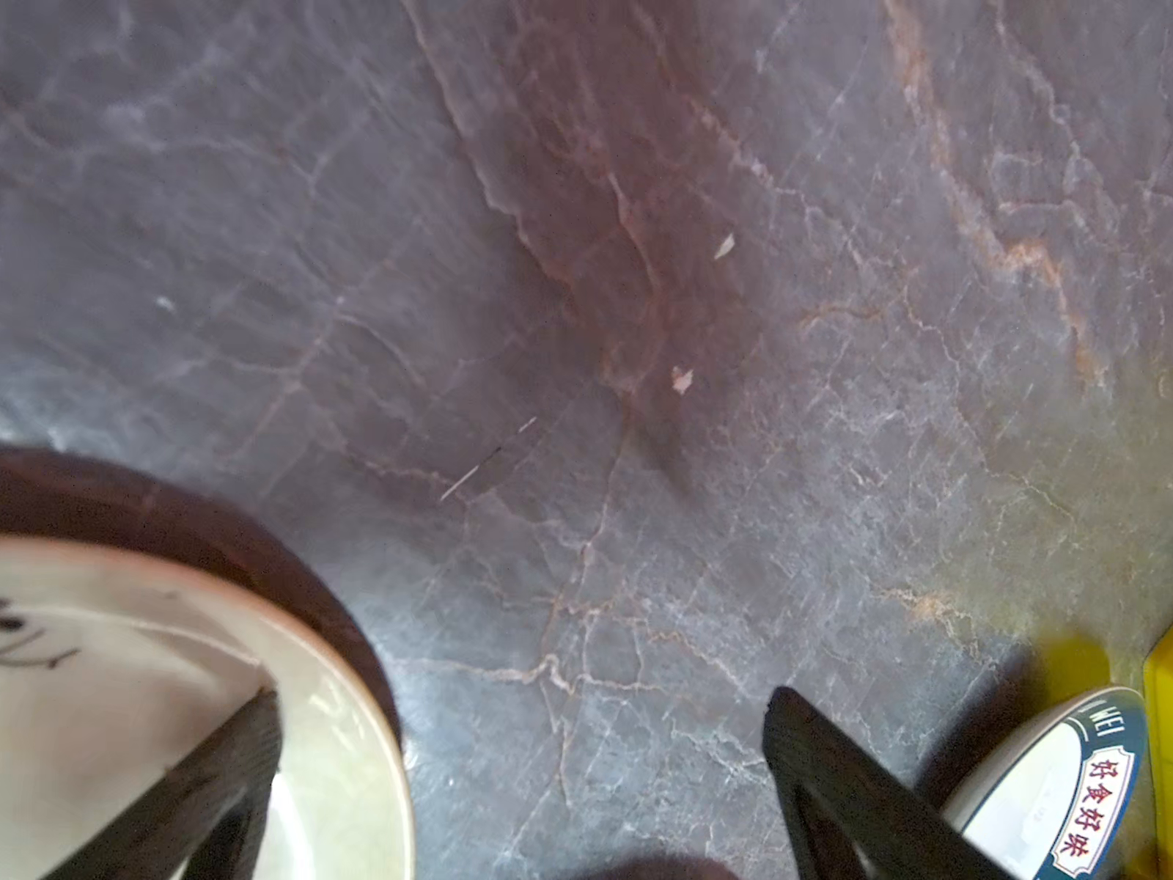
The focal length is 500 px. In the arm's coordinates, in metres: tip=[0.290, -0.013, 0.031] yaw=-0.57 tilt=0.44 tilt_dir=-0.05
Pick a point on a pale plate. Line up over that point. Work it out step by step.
Pale plate: pixel (51, 723)
Spot straight below the gripper: (488, 645)
Gap right in the image ≈ -0.078 m
Gap up in the image ≈ 0.008 m (measured parallel to the ground, though from here the point appears below the landing spot)
Image right, in the arm's axes = (cos(yaw), sin(yaw)) = (cos(-0.57), sin(-0.57)) = (0.842, -0.540)
Image up, in the arm's axes = (-sin(yaw), cos(yaw)) = (0.540, 0.842)
Move = gap right * image right + gap up * image up = -0.078 * (0.842, -0.540) + 0.008 * (0.540, 0.842) = (-0.061, 0.049) m
Target = tip + move = (0.290, -0.013) + (-0.061, 0.049) = (0.229, 0.036) m
Distance to move = sqrt((-0.061)^2 + 0.049^2) = 0.078 m
Lined up already (within 0.02 m)? 0.078 >= 0.02, so no
